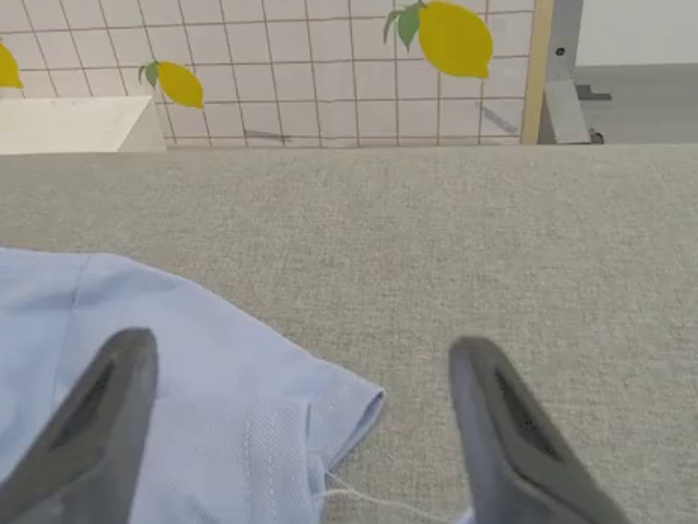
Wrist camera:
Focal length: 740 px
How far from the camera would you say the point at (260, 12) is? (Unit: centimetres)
About 84.9 centimetres.
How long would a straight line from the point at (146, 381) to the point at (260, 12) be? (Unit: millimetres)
About 809 millimetres.
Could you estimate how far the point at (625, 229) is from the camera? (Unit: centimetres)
About 33.0 centimetres.
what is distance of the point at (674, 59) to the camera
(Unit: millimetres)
About 1025 millimetres.
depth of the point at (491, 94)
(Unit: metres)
About 0.882 metres.
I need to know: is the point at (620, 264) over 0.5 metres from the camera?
No.
